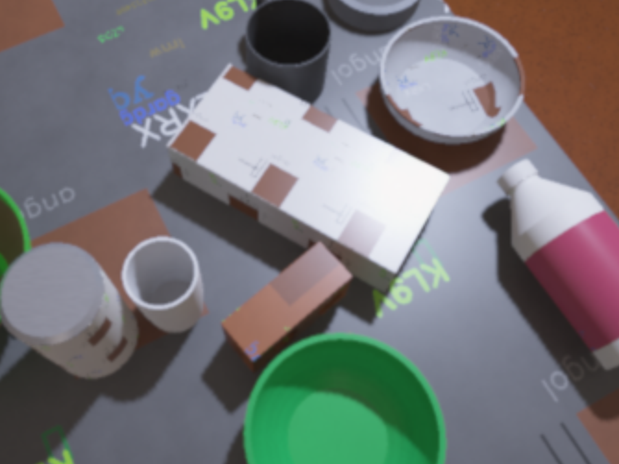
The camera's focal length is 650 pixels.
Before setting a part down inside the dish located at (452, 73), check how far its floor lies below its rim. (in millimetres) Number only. 34
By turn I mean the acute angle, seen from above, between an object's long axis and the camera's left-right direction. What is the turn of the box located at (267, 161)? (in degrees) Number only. 30
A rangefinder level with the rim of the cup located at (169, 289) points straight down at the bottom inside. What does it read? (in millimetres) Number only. 80
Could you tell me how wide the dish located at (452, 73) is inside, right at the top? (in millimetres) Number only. 118
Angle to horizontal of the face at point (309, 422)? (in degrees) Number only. 0
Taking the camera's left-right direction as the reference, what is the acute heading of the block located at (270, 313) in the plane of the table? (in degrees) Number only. 42
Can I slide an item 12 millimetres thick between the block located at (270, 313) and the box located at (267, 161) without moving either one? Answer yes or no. no
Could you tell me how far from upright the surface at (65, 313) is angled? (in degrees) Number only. 90
